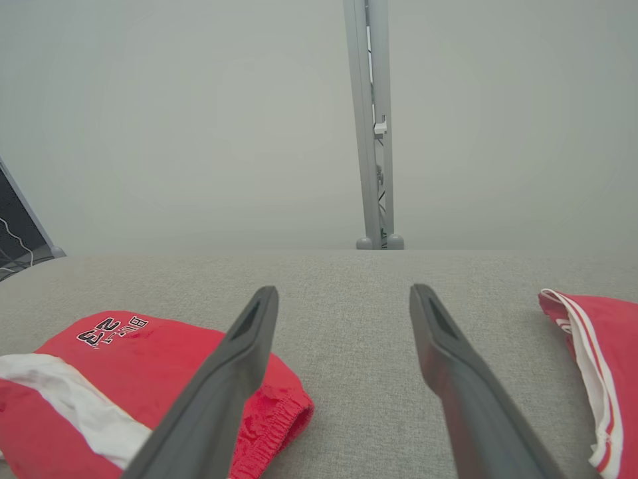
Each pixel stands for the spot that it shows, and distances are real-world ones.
<question>Checking: how far is the spot at (x=282, y=67) from the spot at (x=288, y=177)?</question>
<answer>0.212 m</answer>
<question>Can you tell how far the spot at (x=486, y=426) is from the camera?</question>
<answer>0.060 m</answer>
<question>Is the separation between the spot at (x=286, y=282) and the camera under 0.32 m? (Y/N)</question>
<answer>N</answer>
<question>Camera distance of the spot at (x=178, y=330)?</question>
<answer>0.305 m</answer>
<question>I want to know how far the spot at (x=288, y=177) is from the camera.</question>
<answer>0.752 m</answer>
<question>checking depth order, the spot at (x=282, y=67) or the spot at (x=256, y=457) nearer the camera?</question>
<answer>The spot at (x=256, y=457)</answer>
<question>Estimate depth: the spot at (x=104, y=434).</question>
<answer>0.182 m</answer>
<question>Distance of the spot at (x=178, y=330) relative to the spot at (x=104, y=434)?</question>
<answer>0.126 m</answer>
